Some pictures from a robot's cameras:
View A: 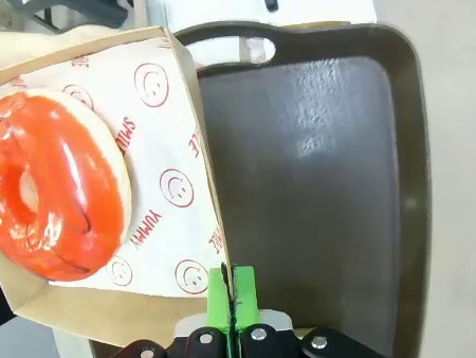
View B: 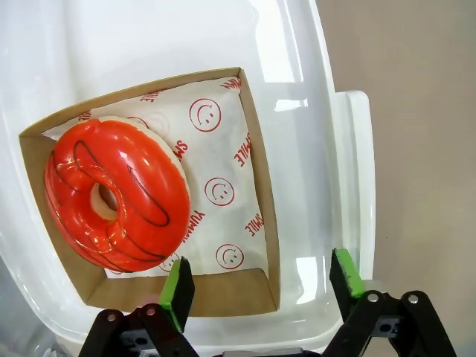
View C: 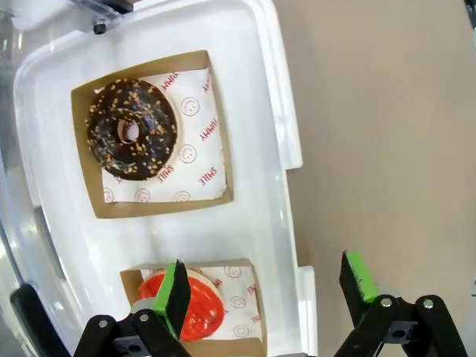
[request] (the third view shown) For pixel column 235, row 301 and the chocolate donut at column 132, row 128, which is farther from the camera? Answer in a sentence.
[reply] Pixel column 235, row 301 is more distant.
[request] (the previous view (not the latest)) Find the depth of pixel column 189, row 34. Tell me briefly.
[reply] 5.1 inches.
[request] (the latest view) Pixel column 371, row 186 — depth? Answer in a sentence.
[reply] Pixel column 371, row 186 sits about 10.3 inches away.
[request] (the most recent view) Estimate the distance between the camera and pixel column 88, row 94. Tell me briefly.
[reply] 9.5 inches, roughly.
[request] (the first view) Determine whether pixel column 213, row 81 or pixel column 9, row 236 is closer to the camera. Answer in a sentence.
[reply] It looks like pixel column 9, row 236 is nearer.
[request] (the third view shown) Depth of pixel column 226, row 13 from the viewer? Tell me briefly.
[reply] About 8.9 inches from the camera.
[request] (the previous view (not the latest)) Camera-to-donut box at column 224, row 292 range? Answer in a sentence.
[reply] Its depth is about 6.3 inches.
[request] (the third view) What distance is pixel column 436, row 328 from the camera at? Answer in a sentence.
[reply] Pixel column 436, row 328 sits about 2.7 inches away.
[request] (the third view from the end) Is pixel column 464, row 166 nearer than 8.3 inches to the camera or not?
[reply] no
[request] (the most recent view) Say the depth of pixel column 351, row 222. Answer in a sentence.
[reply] It's roughly 10.7 inches from the lens.
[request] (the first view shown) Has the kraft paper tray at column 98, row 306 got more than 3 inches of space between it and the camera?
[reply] yes
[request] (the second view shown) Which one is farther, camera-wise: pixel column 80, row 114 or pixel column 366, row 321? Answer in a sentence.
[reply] I'd go with pixel column 80, row 114.
